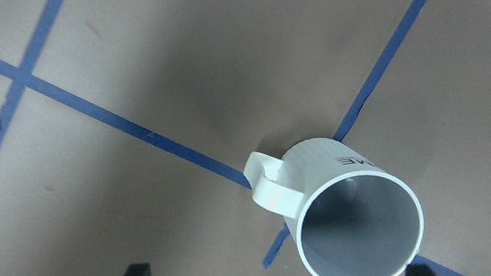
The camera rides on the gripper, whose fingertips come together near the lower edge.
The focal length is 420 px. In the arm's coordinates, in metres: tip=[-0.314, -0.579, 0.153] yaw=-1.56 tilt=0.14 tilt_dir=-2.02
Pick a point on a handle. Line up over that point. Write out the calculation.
Handle: pixel (282, 200)
Where the gripper would land: (229, 156)
Error right in the picture: about 0.026 m
Error up in the picture: about -0.008 m
Picture right, in the arm's axes = (cos(yaw), sin(yaw)) = (cos(-1.56), sin(-1.56)) = (0.011, -1.000)
Picture up, in the arm's axes = (-sin(yaw), cos(yaw)) = (1.000, 0.011)
Move = error right * picture right + error up * picture up = 0.026 * (0.011, -1.000) + (-0.008) * (1.000, 0.011) = (-0.008, -0.026) m
Goal = tip + move = (-0.314, -0.579) + (-0.008, -0.026) = (-0.322, -0.605) m
Length of the move = sqrt((-0.008)^2 + (-0.026)^2) = 0.027 m
Lined up already (within 0.02 m)? 0.027 >= 0.02, so no
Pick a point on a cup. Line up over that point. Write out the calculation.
Cup: pixel (354, 218)
Where the gripper would land: (229, 156)
Error right in the picture: about 0.095 m
Error up in the picture: about -0.048 m
Picture right, in the arm's axes = (cos(yaw), sin(yaw)) = (cos(-1.56), sin(-1.56)) = (0.011, -1.000)
Picture up, in the arm's axes = (-sin(yaw), cos(yaw)) = (1.000, 0.011)
Move = error right * picture right + error up * picture up = 0.095 * (0.011, -1.000) + (-0.048) * (1.000, 0.011) = (-0.047, -0.096) m
Goal = tip + move = (-0.314, -0.579) + (-0.047, -0.096) = (-0.361, -0.675) m
Length of the move = sqrt((-0.047)^2 + (-0.096)^2) = 0.107 m
Lined up already (within 0.02 m)? 0.107 >= 0.02, so no
